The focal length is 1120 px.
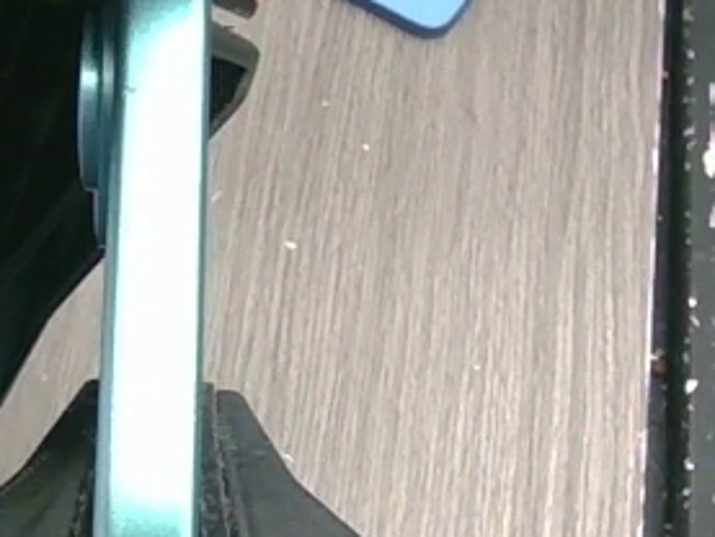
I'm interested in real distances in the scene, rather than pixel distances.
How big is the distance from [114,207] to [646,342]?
1.123 feet

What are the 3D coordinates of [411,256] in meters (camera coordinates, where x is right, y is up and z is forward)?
(0.017, 0.004, 0.411)

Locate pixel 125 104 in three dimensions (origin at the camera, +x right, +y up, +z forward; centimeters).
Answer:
(-1.9, 1.3, 9.0)

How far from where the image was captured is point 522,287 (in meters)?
0.411

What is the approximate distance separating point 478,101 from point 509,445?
13.4cm

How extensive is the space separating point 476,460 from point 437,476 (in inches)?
0.56

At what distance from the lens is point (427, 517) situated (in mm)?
374

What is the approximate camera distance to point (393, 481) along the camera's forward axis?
0.377 m

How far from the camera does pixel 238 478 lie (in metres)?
0.106

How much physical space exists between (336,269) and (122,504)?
326mm

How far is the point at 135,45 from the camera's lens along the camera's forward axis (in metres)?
0.092

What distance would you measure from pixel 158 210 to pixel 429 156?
0.347m

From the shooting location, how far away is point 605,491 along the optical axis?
1.259ft

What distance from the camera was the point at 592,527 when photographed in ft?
1.242

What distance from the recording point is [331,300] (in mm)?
401

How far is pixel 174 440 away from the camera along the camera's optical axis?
0.268ft

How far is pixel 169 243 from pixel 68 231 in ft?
0.248

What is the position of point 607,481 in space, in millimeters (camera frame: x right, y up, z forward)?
(80, -70, 385)
